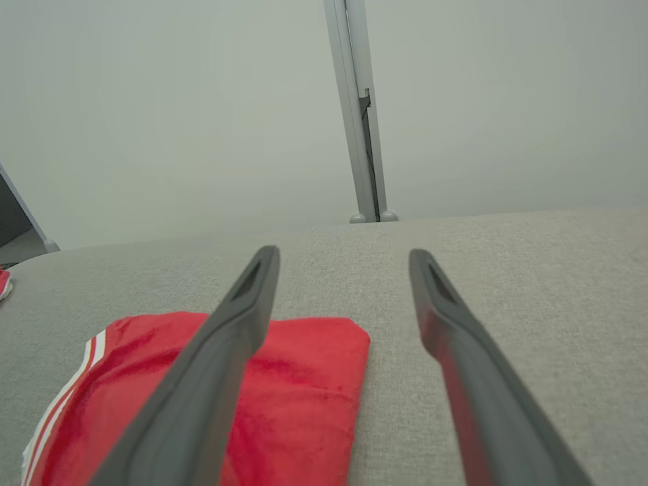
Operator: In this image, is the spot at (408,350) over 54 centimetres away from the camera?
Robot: no
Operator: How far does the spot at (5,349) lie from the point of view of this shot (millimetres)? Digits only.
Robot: 338
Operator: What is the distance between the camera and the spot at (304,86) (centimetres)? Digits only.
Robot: 62.8
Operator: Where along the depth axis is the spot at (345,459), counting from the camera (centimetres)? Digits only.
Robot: 16.4
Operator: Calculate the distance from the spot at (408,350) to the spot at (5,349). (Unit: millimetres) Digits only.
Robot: 396
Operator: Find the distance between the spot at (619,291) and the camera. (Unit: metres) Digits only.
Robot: 0.239
